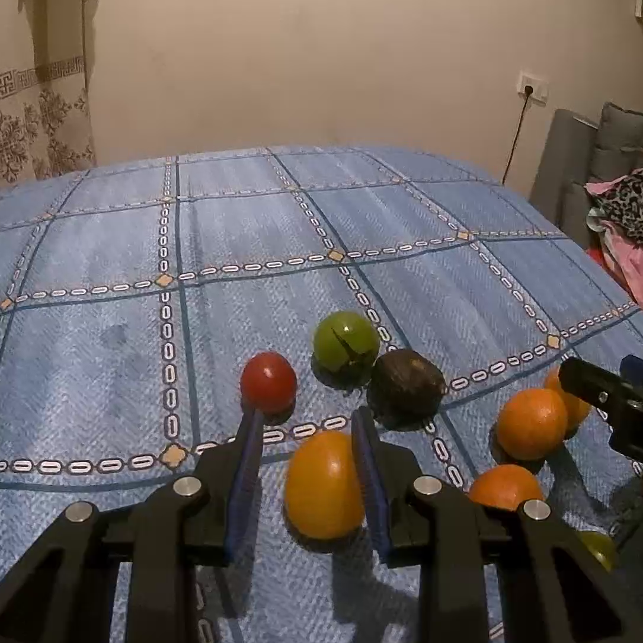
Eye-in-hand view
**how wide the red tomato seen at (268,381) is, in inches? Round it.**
1 in

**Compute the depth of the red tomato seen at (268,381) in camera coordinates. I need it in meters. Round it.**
0.16 m

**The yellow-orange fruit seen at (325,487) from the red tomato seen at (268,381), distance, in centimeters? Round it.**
6 cm

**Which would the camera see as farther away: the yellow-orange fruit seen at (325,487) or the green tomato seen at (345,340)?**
The green tomato

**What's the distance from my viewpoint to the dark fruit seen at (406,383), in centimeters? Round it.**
17 cm

